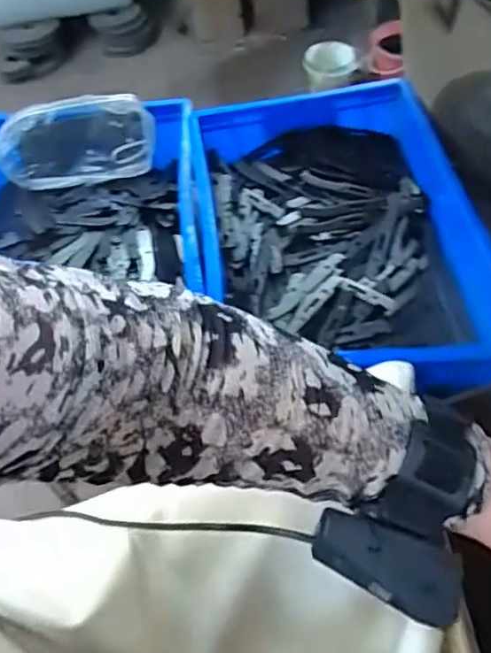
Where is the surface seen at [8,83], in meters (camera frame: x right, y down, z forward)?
(-0.903, -0.926, 2.136)

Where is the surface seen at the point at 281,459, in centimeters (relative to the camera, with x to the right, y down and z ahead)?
(1.8, 6.0, 29.2)

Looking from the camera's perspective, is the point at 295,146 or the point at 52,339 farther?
the point at 295,146

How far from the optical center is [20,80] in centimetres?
211.4

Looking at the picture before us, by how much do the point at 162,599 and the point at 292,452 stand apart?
0.145m

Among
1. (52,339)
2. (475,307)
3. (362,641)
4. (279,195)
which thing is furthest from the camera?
(279,195)

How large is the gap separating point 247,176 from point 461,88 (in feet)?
0.963

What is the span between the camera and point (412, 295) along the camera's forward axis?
2.205ft

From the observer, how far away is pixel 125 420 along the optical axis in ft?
0.860

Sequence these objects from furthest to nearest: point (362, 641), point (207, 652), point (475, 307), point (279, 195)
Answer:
point (279, 195), point (475, 307), point (362, 641), point (207, 652)

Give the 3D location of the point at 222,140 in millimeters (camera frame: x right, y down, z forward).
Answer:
(-32, -262, 787)

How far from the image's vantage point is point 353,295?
667mm

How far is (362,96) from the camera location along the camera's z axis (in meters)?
0.736

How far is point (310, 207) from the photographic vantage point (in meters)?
0.728

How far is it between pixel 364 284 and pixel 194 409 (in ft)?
1.424

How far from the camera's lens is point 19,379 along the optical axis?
214mm

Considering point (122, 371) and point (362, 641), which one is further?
point (362, 641)

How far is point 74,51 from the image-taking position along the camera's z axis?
206.2cm

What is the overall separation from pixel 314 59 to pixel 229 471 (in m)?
1.790

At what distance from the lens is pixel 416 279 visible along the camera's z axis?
2.230ft

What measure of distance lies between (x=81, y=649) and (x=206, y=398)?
0.177m

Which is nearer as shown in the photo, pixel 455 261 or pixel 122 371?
pixel 122 371

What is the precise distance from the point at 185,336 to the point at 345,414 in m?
0.086
